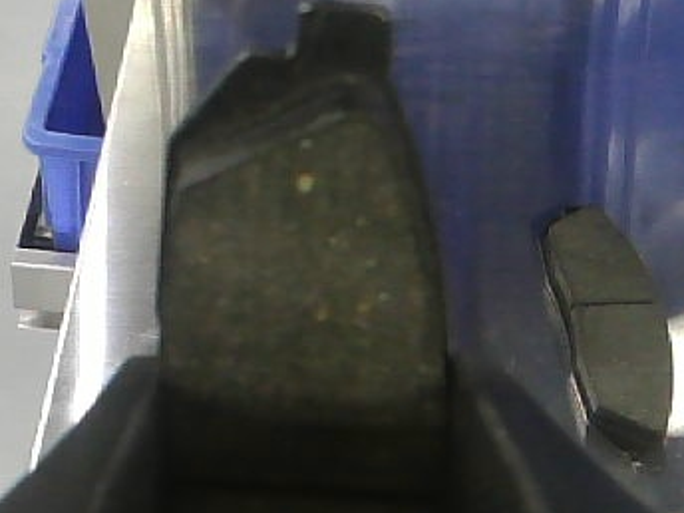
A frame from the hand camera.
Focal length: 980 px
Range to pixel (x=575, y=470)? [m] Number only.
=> 0.091
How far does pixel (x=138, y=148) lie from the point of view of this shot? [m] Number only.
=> 0.434
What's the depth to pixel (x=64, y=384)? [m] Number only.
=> 0.356
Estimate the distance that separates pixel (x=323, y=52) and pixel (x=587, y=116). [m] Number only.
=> 0.373
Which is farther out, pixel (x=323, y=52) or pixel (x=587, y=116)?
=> pixel (x=587, y=116)
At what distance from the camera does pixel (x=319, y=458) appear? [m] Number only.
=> 0.110
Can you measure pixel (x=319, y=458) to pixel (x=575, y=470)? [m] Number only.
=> 0.030
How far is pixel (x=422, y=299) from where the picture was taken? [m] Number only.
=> 0.105
